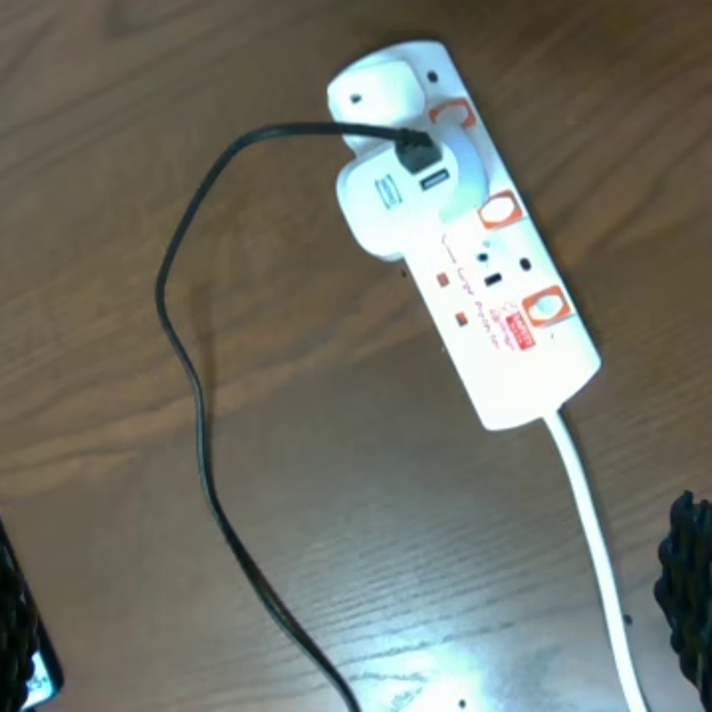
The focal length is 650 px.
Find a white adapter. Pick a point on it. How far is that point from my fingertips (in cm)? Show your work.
Where the fingertips would meet: pixel (320, 588), depth ≈ 9.5 cm
White adapter: pixel (431, 205), depth ≈ 29.7 cm
Ahead = object depth − fingertip depth = 29.7 − 9.5 = 20.2 cm
Right of the fingertips ≈ 5.1 cm
Down from the fingertips ≈ -10.2 cm
Total distance = √(ahead² + right² + down²) = √(20.2² + 5.1² + (-10.2)²) = 23.2 cm
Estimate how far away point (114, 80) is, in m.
0.409
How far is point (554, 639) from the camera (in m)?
0.336
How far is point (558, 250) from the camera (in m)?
0.337
